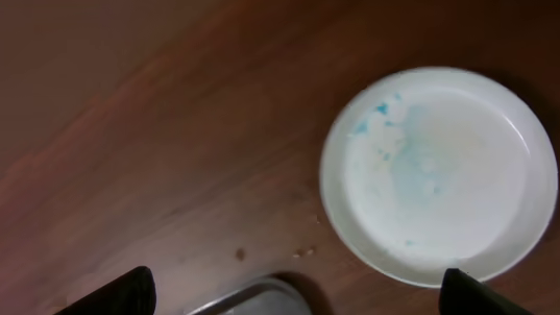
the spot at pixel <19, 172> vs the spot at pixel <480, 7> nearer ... spot at pixel <480, 7>
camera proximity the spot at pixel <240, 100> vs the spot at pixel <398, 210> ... spot at pixel <398, 210>
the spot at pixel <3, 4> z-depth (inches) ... 14
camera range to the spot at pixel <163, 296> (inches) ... 16
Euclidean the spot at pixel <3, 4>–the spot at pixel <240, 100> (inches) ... 10
